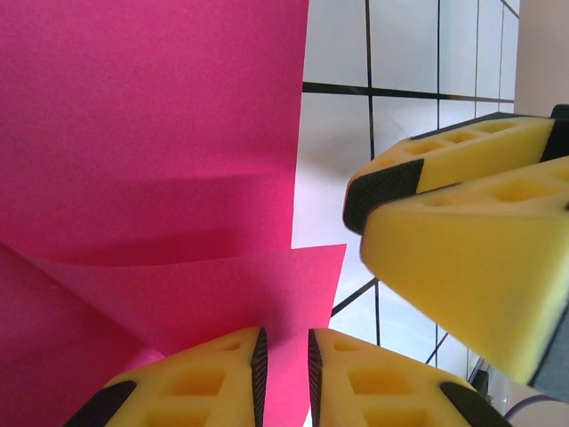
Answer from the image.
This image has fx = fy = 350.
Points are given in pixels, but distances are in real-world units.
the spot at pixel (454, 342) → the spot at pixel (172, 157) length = 0.336 meters
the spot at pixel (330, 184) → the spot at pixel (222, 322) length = 0.086 meters
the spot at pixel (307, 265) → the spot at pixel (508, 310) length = 0.048 meters
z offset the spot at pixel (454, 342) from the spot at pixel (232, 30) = 0.225 meters
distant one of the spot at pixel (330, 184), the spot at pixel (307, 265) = the spot at pixel (330, 184)
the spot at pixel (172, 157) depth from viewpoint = 0.097 meters
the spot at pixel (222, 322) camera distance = 0.089 meters
